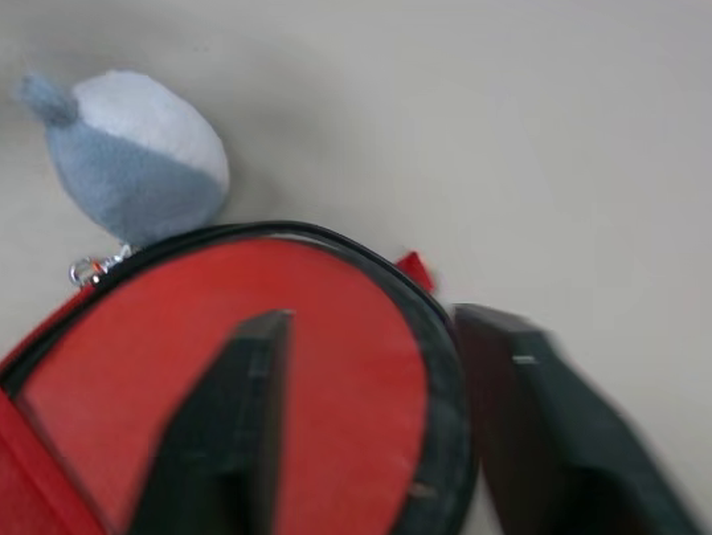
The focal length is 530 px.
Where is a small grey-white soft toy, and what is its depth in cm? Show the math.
Position in the image: (139, 160)
Endpoints: (99, 77), (176, 234)
Apparent size = √((176 − 99)² + (234 − 77)²) = 175 px
Actual size ≈ 8.0 cm
Depth = focal length × actual size ÷ apparent size = 530 × 8.0 ÷ 175 = 24.2 cm
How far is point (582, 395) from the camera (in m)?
0.068
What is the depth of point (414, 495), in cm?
20.3
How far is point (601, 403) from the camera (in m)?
0.068
